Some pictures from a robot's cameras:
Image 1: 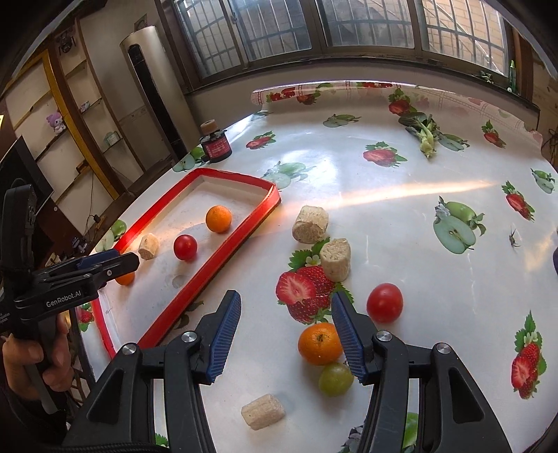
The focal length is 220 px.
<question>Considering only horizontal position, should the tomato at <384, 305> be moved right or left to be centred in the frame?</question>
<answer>left</answer>
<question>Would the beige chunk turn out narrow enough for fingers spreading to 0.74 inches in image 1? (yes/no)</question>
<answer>no</answer>
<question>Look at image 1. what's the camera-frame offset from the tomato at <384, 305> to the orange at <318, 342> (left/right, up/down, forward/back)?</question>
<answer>left: 2 inches / down: 1 inch / back: 0 inches</answer>
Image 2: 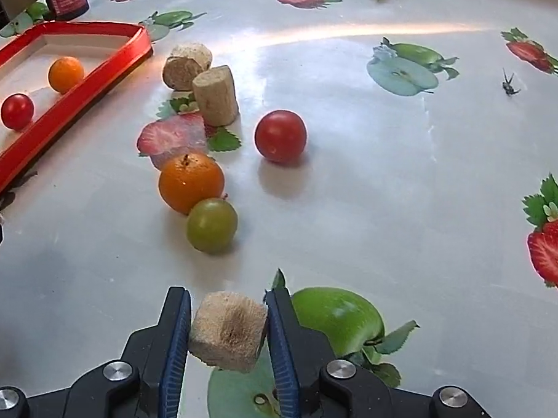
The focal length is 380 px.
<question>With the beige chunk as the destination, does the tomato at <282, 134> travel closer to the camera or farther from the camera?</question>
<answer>closer</answer>
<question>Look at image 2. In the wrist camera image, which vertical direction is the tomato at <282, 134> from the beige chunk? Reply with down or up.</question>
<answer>up</answer>
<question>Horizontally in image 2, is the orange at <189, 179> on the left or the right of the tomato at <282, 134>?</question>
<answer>left</answer>
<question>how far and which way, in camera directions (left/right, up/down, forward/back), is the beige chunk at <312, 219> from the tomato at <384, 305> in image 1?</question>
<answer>left: 2 inches / up: 3 inches / forward: 3 inches</answer>
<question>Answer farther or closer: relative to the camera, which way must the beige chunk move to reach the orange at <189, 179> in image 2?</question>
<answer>farther</answer>
